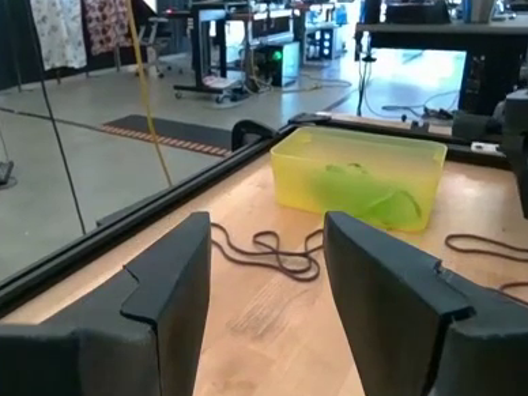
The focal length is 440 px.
[INFO] the shallow yellow plastic basket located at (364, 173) depth along approach from the fingertips: 34 centimetres
[INFO] the shallow yellow plastic basket lateral side relative to the gripper: right
